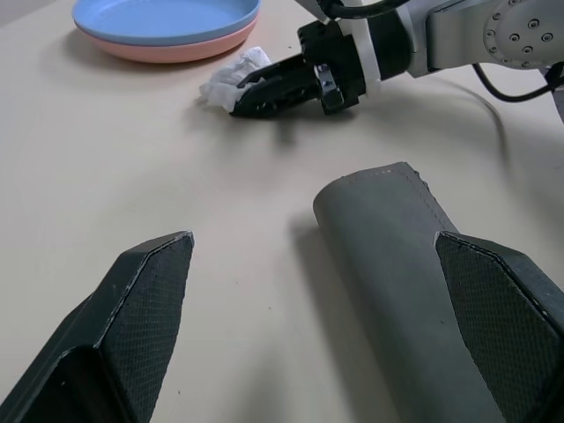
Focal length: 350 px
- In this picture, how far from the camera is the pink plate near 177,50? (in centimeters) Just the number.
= 32
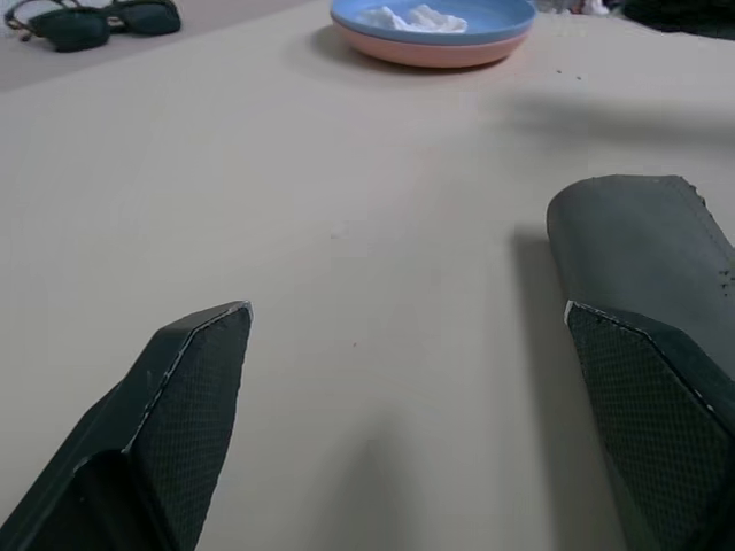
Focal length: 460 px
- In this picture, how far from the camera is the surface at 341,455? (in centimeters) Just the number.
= 14
